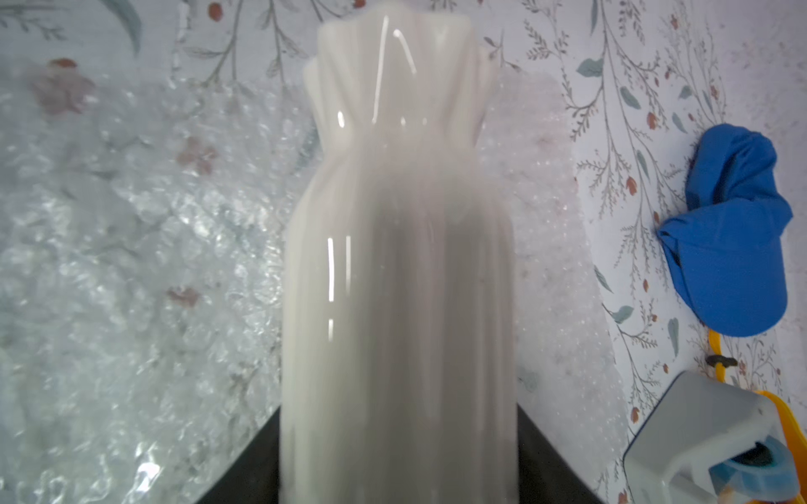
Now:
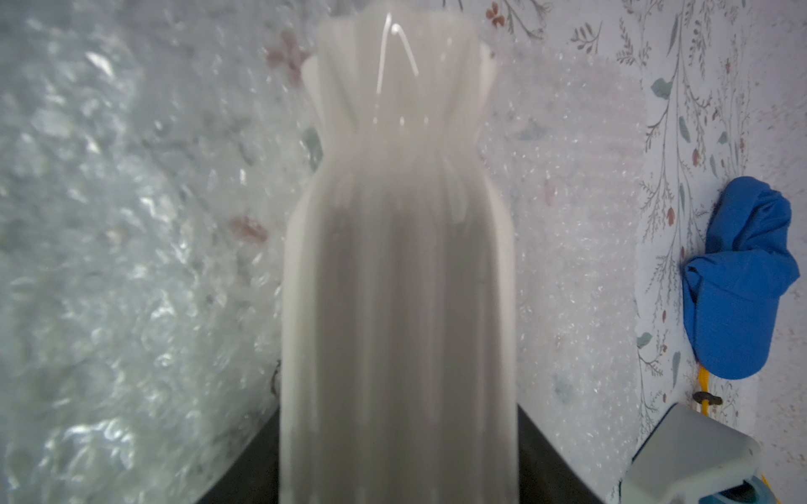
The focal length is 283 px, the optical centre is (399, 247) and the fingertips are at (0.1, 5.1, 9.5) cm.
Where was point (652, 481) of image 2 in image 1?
[655, 456]
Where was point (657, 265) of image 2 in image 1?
[625, 236]
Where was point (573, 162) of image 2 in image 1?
[489, 165]
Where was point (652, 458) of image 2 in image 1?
[657, 431]
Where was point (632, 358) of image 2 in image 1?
[603, 335]
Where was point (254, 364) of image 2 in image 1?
[204, 395]
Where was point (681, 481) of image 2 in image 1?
[686, 451]
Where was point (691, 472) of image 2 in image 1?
[697, 441]
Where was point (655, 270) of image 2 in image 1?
[622, 242]
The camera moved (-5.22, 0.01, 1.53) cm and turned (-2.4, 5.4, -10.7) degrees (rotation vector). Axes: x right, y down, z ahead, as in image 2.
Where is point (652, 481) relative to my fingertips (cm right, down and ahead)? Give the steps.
Same point in image 1: (655, 456)
Lens distortion: small
Corrected for the turn = (655, 456) rotated by (2.4, -5.4, 10.7) degrees = (567, 462)
Disparity in x = 567 - 652 = -85 px
Pixels from centre = 567 - 399 = 168 px
Depth = (focal length * move right - pixels from centre * move ahead) / disparity = (283 * (-5.22) - 168 * 1.53) / (-85) = (-1477.26 - 257.04) / (-85) = -1734.3 / (-85) = 20.4 cm
Right of the camera ≈ 18.3 cm
Down from the camera ≈ 15.9 cm
From the fingertips = (right, down, depth) - fingertips = (18.3, 15.9, 20.4) - (0.1, 5.1, 9.5) = (18.2, 10.8, 10.9) cm
Between the fingers? no
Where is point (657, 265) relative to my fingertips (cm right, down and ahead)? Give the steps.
Same point in image 1: (625, 236)
Lens distortion: small
Corrected for the turn = (625, 236) rotated by (2.4, -5.4, 10.7) degrees = (584, 262)
Disparity in x = 584 - 657 = -73 px
Pixels from centre = 584 - 399 = 185 px
Depth = (focal length * move right - pixels from centre * move ahead) / disparity = (283 * (-5.22) - 185 * 1.53) / (-73) = (-1477.26 - 283.05) / (-73) = -1760.31 / (-73) = 24.1 cm
Right of the camera = (x - centre x) * depth / focal length = (657 - 399) * 24.1 / 283 = 22.0 cm
Down from the camera = (y - centre y) * depth / focal length = (265 - 247) * 24.1 / 283 = 1.5 cm
From the fingertips = (right, down, depth) - fingertips = (22.0, 1.5, 24.1) - (0.1, 5.1, 9.5) = (21.9, -3.6, 14.6) cm
Between the fingers? no
